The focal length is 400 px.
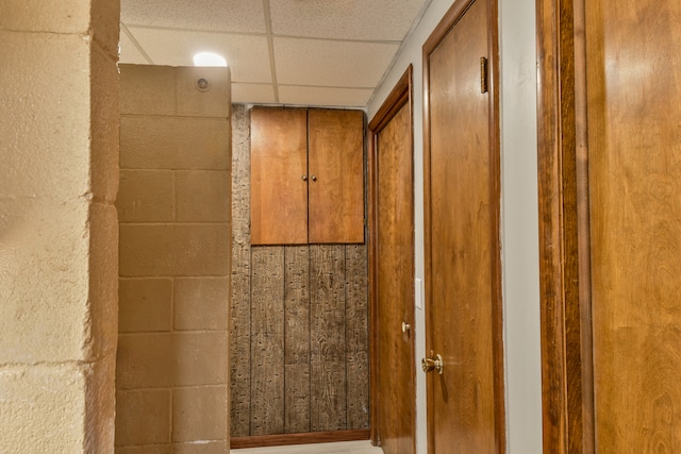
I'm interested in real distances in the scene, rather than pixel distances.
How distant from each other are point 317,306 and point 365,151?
1.14m

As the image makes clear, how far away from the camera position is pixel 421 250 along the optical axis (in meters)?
1.69

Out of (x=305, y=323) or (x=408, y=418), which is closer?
(x=408, y=418)

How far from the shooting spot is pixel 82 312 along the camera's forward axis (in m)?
0.52

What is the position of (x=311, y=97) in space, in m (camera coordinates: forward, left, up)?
(2.61, 0.19, 0.85)

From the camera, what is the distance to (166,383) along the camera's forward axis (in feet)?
3.82

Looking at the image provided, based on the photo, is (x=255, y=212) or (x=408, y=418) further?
(x=255, y=212)

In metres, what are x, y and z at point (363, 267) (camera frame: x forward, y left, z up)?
(2.82, -0.16, -0.29)

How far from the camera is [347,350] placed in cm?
278

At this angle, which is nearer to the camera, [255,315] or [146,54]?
[146,54]

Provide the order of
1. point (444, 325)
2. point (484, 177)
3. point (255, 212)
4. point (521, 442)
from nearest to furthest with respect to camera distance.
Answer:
point (521, 442) → point (484, 177) → point (444, 325) → point (255, 212)

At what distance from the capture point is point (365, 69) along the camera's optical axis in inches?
86.0

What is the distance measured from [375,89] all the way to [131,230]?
1.79m

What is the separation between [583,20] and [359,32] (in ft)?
3.84

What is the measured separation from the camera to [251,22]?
169 centimetres

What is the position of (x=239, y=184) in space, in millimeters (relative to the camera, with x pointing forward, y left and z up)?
(2709, 683, 289)

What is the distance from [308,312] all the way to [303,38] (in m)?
1.72

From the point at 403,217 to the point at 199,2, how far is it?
4.37 feet

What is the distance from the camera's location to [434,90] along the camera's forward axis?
1496 mm

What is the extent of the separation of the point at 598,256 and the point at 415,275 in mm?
1055

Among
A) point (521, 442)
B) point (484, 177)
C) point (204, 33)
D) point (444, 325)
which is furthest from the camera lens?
point (204, 33)

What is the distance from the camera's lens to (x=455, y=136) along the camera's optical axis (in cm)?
131

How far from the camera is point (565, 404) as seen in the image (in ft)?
2.53
